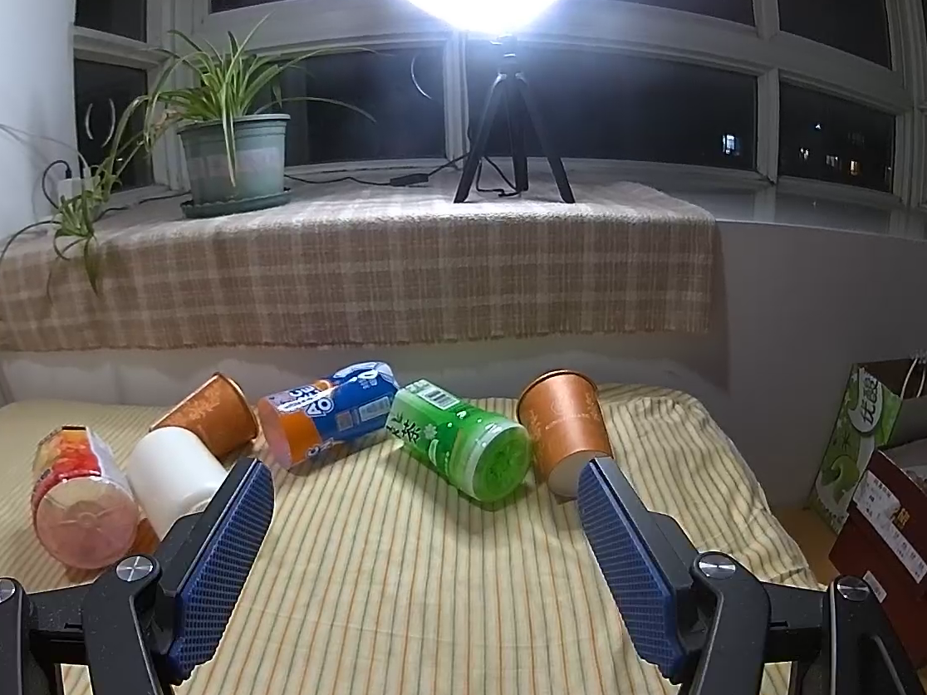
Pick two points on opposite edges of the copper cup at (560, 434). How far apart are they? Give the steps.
Physical size ≈ 5.6 cm
Opposite edges: (533, 444), (603, 420)
Size in pixels = √((603 − 533)² + (444 − 420)²) = 74 px
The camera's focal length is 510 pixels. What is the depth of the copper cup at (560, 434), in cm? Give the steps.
Distance = focal length × physical size ÷ size in pixels = 510 × 5.6 ÷ 74 = 38.6 cm
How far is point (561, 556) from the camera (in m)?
0.311
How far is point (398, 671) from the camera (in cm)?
23.8
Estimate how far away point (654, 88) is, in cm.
113.8
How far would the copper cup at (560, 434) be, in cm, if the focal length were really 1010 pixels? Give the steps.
Distance = focal length × physical size ÷ size in pixels = 1010 × 5.6 ÷ 74 = 76.4 cm
